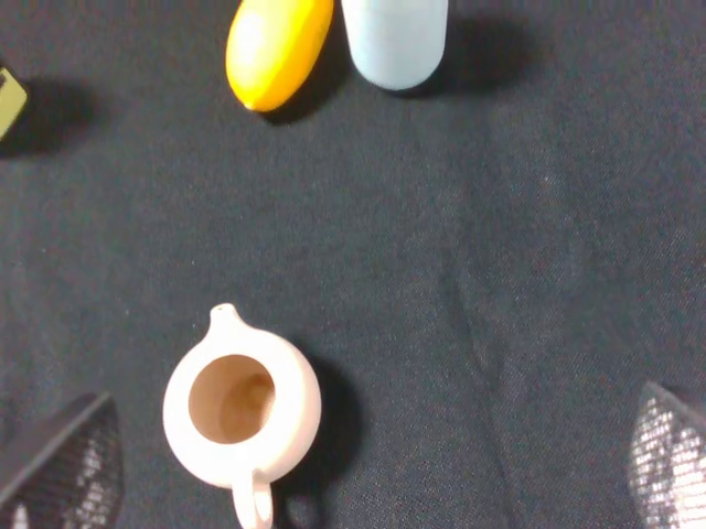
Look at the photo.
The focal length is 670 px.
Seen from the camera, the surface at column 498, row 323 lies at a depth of 16.6 in.
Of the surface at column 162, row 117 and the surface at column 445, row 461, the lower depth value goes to the surface at column 445, row 461.
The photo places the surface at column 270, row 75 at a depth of 18.0 in.
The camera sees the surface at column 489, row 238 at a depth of 17.4 in.
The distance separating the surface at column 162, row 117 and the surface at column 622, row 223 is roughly 13.0 in.
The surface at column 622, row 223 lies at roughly 17.3 in from the camera.
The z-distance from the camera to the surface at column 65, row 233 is 18.4 in.
